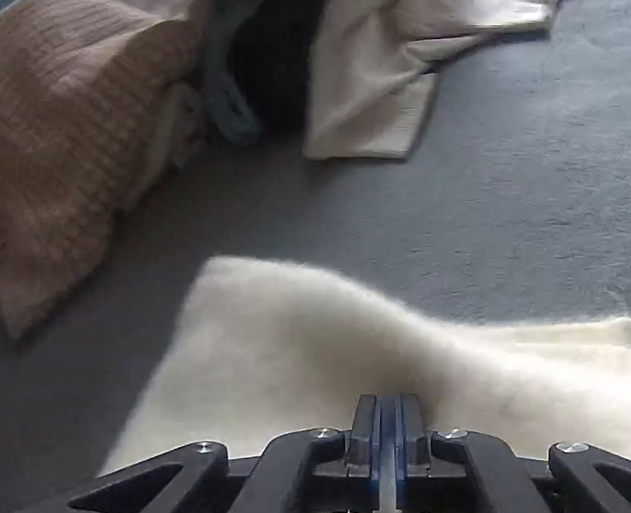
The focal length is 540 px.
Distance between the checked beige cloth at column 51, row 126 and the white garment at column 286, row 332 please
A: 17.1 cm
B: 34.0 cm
B: 34.0 cm
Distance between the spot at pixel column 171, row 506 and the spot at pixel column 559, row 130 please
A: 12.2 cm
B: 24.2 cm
B: 24.2 cm
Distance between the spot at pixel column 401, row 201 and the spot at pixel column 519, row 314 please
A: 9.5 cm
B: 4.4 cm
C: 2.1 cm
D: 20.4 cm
A: 9.5 cm
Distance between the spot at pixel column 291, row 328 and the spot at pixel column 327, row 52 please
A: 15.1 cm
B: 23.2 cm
B: 23.2 cm
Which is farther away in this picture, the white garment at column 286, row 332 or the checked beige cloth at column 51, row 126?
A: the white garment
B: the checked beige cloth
B: the checked beige cloth
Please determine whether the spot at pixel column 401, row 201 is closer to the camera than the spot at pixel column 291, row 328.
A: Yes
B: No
B: No
